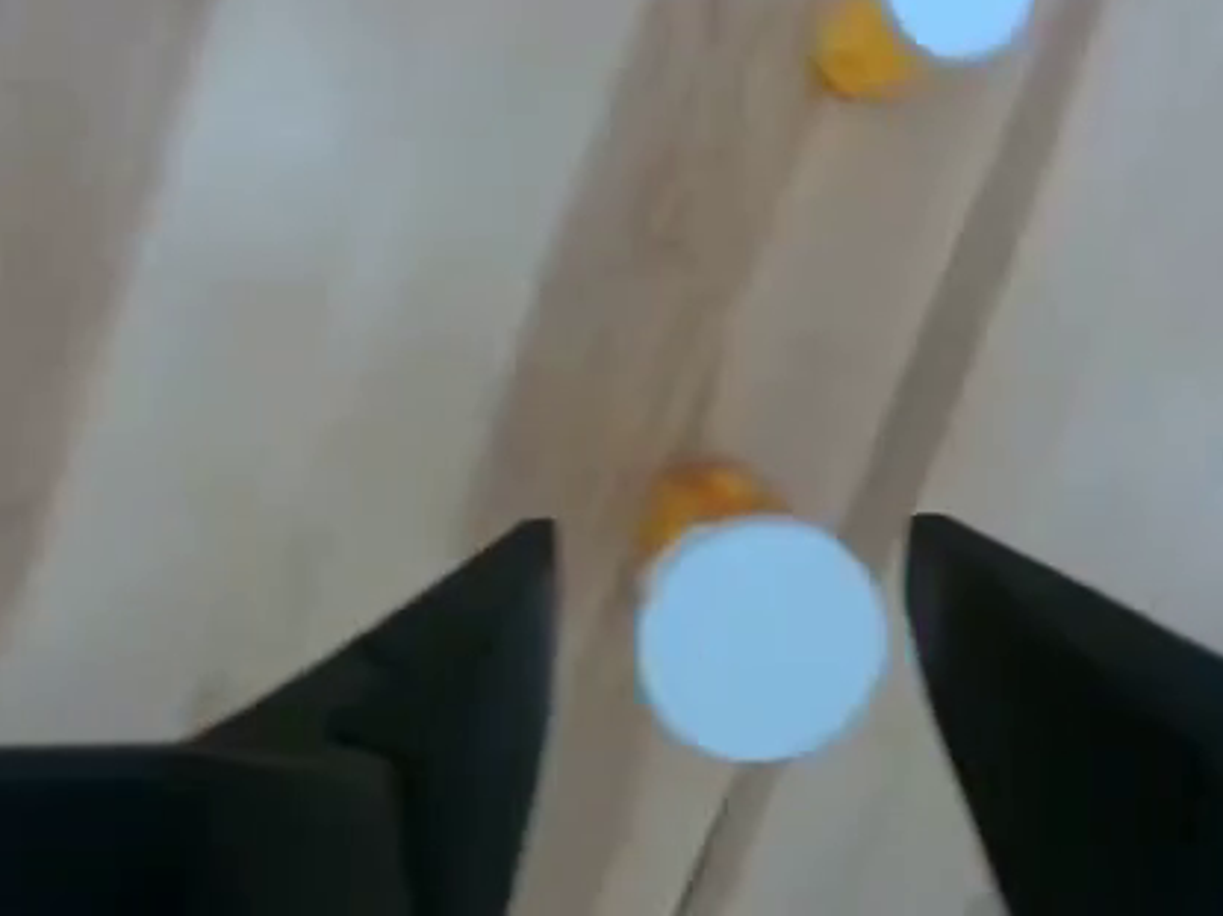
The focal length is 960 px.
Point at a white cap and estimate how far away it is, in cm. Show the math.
Position in the image: (761, 617)
Edges: (637, 656), (885, 621)
Span in pixels = √((885 − 637)² + (656 − 621)²) = 250 px
True span ≈ 4.7 cm
Depth = focal length × true span / span in pixels = 960 × 4.7 / 250 = 18.0 cm
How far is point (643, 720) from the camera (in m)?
0.246
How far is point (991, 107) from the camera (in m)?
0.231
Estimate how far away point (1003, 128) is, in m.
0.232
